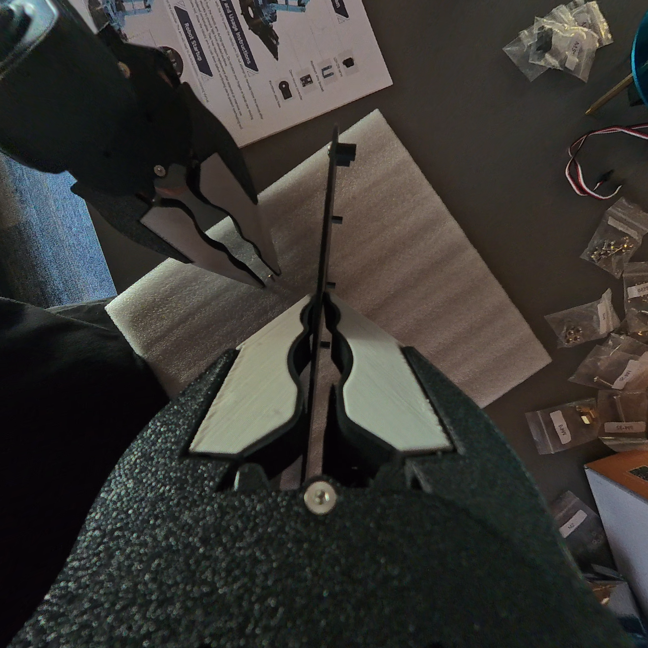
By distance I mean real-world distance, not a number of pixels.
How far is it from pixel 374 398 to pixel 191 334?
0.740ft

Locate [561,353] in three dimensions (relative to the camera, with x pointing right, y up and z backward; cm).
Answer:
(22.0, -2.8, -25.2)

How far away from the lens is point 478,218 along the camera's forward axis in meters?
0.251

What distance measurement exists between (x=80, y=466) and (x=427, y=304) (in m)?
0.296

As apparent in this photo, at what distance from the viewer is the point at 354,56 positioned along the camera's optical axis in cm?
25.0

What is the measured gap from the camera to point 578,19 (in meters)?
0.242

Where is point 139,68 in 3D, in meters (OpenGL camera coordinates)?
(-0.092, 0.128, -0.136)

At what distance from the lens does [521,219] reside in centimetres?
25.0

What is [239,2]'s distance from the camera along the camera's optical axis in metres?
0.250

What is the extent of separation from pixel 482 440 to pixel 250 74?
33.8 centimetres

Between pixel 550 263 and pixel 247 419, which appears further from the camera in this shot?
pixel 550 263

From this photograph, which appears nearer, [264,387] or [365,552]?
[365,552]

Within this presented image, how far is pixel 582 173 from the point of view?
248 mm

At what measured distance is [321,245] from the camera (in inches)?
5.26

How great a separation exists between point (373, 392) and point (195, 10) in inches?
14.85

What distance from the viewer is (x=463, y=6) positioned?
24.7 cm

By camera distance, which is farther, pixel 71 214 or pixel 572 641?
pixel 71 214

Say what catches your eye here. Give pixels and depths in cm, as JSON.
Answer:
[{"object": "dark table", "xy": [473, 123], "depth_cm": 25.0}, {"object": "white foam sheet", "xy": [421, 280], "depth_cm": 25.2}, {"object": "thin black plate", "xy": [326, 210], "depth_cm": 13.3}, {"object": "printed instruction sheet", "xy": [280, 63], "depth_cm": 25.2}]
